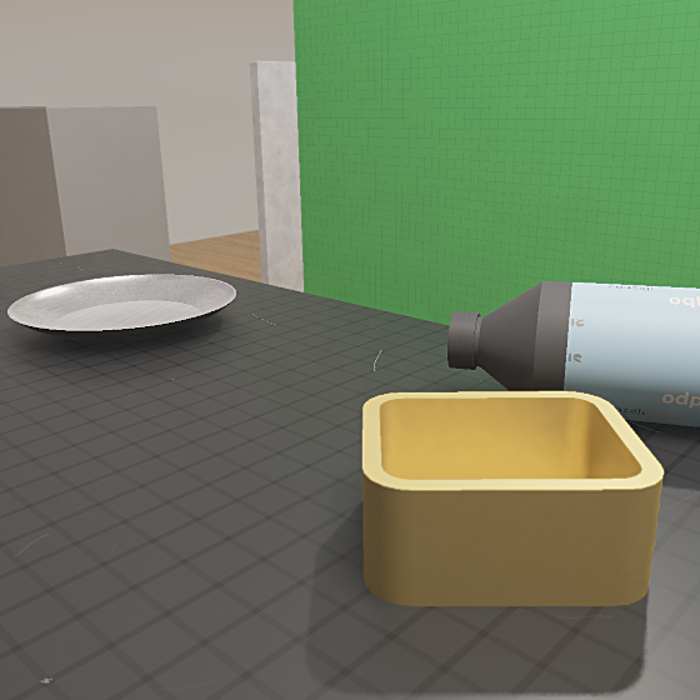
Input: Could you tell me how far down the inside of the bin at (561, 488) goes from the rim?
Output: approx. 3.6 centimetres
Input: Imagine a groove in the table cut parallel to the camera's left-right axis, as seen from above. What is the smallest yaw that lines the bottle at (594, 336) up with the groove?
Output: approx. 17 degrees
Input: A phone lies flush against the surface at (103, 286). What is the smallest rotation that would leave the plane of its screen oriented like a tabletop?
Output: approx. 34 degrees
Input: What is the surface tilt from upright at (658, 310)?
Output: approx. 56 degrees
